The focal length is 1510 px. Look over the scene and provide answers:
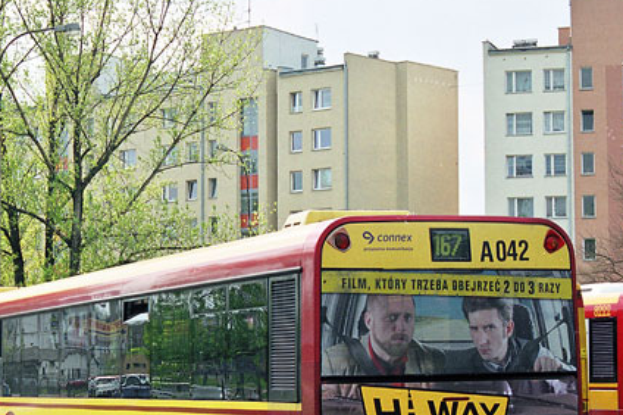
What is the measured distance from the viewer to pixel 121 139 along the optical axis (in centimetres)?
3975

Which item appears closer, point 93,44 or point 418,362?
point 418,362

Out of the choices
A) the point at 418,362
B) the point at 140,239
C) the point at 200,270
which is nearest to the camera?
the point at 418,362

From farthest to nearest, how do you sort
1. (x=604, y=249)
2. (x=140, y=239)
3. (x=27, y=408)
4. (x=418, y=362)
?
(x=604, y=249) > (x=140, y=239) > (x=27, y=408) > (x=418, y=362)

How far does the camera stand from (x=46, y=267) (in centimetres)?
3914

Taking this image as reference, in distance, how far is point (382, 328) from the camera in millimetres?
12874

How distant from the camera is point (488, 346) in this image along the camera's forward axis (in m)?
13.2

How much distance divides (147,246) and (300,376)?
2644cm

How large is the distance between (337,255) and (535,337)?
1965 millimetres

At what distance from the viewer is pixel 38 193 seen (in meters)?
39.2

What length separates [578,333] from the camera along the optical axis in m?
13.6

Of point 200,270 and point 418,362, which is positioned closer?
point 418,362

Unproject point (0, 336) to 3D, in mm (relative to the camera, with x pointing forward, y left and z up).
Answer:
(23034, 4784, -1980)

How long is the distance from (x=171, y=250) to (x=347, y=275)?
26.7 meters

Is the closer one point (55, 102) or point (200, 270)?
point (200, 270)

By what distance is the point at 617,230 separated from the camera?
78.9 meters

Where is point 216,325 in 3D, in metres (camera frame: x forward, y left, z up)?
(14.84, 0.93, -1.17)

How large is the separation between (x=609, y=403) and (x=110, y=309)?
13199 mm

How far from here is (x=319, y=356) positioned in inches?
499

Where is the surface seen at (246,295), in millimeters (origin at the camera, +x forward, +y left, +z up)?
(14149, 613, -820)

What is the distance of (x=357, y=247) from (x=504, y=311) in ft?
4.75

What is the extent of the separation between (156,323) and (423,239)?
14.4 feet

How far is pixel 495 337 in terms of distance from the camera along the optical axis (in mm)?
13231
